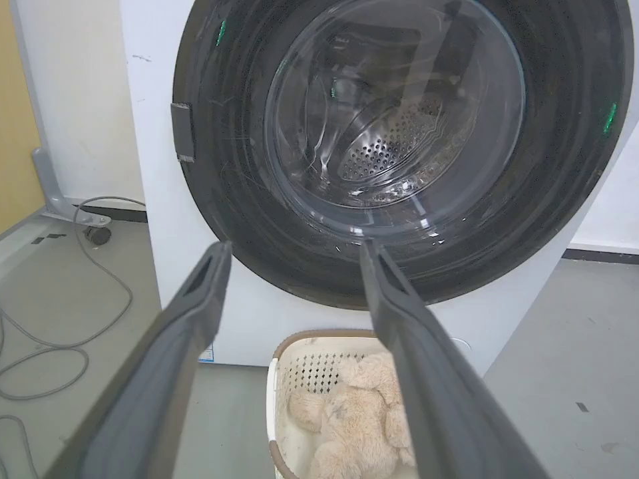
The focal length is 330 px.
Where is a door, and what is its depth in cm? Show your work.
Pixel: (224, 146)
Endpoints: (178, 155), (610, 155)
Size in pixels = 610 - 178 = 432 px
Physical size ~ 48.7 cm
Distance from the camera = focal length * physical size / size in pixels = 330 * 48.7 / 432 = 37.2 cm
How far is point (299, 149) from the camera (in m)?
0.43
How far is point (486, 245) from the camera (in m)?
0.44
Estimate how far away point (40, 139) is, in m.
0.91
